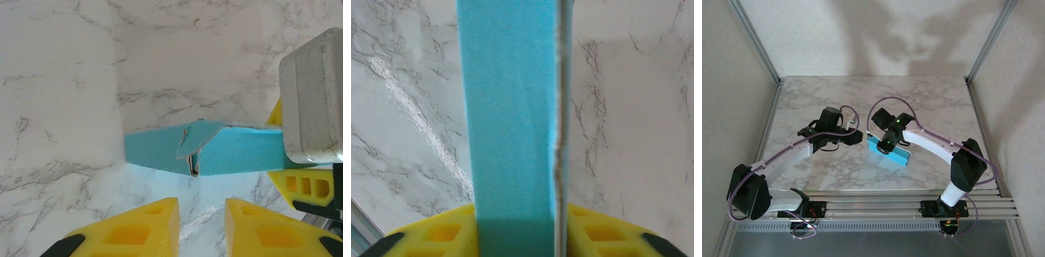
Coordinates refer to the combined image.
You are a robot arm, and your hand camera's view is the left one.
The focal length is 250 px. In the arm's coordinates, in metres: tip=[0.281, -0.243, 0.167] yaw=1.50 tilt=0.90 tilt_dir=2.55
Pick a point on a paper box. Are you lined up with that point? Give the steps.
Paper box: at (158, 153)
Where the gripper would land if lowered straight down: (111, 199)
Error right in the image ≈ 0.011 m
Error up in the image ≈ 0.033 m
Image right, in the arm's axes = (cos(yaw), sin(yaw)) = (cos(1.50), sin(1.50)) = (0.071, 0.997)
Image up, in the arm's axes = (-sin(yaw), cos(yaw)) = (-0.997, 0.071)
Move = error right × image right + error up × image up = 0.011 × (0.071, 0.997) + 0.033 × (-0.997, 0.071) = (-0.032, 0.013) m
Goal = tip + move = (0.281, -0.243) + (-0.032, 0.013) = (0.249, -0.230) m
Distance to move = √((-0.032)² + 0.013²) = 0.035 m
Lined up (within 0.02 m)? 0.035 ≥ 0.02, so no
